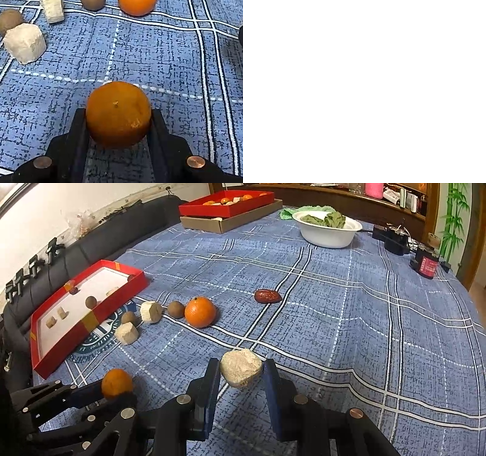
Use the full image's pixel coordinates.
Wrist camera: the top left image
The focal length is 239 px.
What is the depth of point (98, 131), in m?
0.105
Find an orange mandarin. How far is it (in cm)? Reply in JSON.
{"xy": [118, 113], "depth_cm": 10.3}
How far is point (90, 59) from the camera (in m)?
0.168
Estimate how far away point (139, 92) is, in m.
0.112
